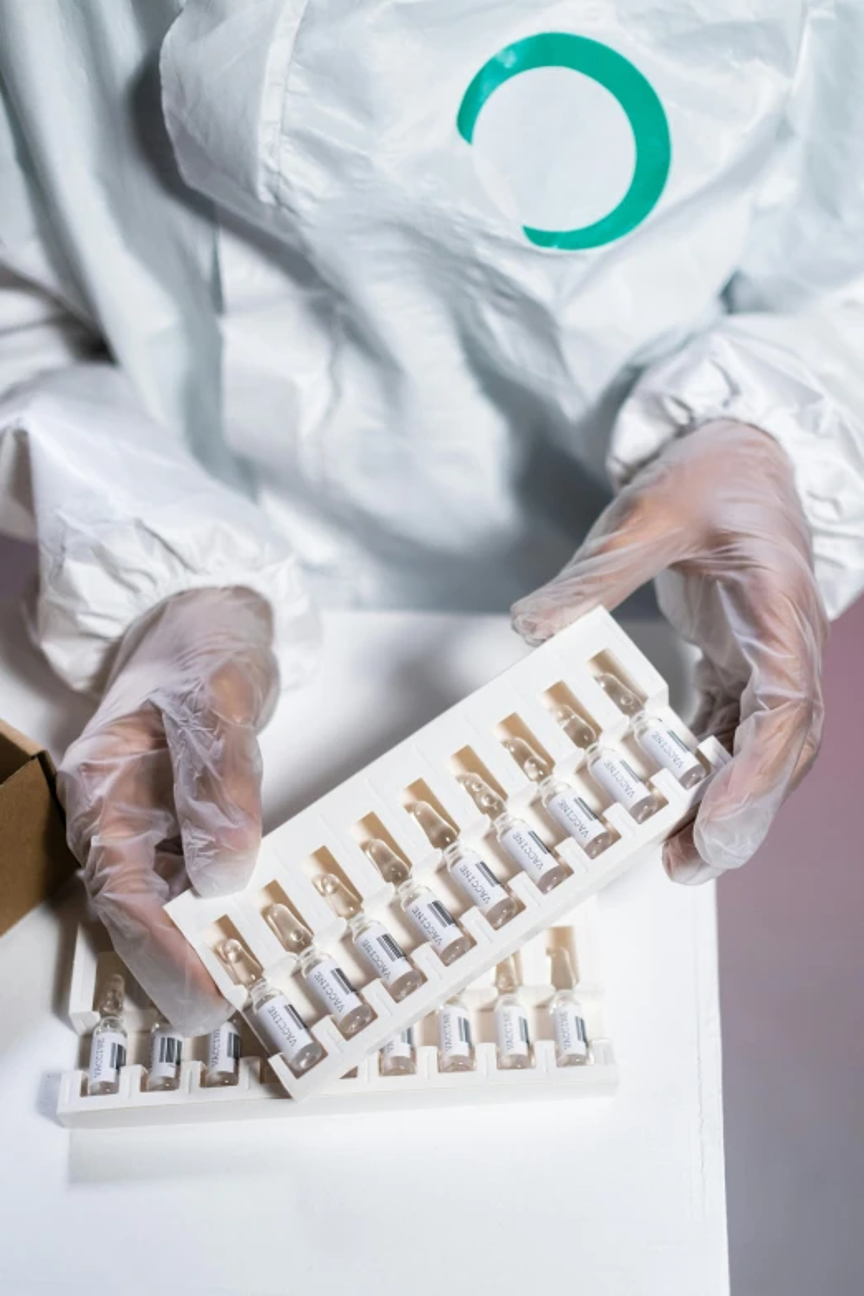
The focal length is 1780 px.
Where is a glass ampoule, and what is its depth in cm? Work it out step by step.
Pixel: (320, 972)
Endpoints: (272, 904), (361, 1030)
Size in the image = √((361 − 272)² + (1030 − 904)²) = 154 px
Physical size ≈ 5.1 cm
Distance = focal length × physical size / size in the image = 1780 × 5.1 / 154 = 58.9 cm
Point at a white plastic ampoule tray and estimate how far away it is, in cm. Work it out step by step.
Pixel: (446, 793)
Endpoints: (232, 1002), (659, 679)
Size in the image = √((659 − 232)² + (1002 − 679)²) = 535 px
Physical size ≈ 18.3 cm
Distance = focal length × physical size / size in the image = 1780 × 18.3 / 535 = 60.9 cm
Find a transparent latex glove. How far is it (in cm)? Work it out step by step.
Pixel: (722, 613)
Endpoints: (682, 437), (748, 858)
Size in the image = √((748 − 682)² + (858 − 437)²) = 426 px
Physical size ≈ 15.7 cm
Distance = focal length × physical size / size in the image = 1780 × 15.7 / 426 = 65.6 cm
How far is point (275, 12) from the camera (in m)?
0.60
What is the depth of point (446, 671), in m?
0.72
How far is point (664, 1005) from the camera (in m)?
0.64
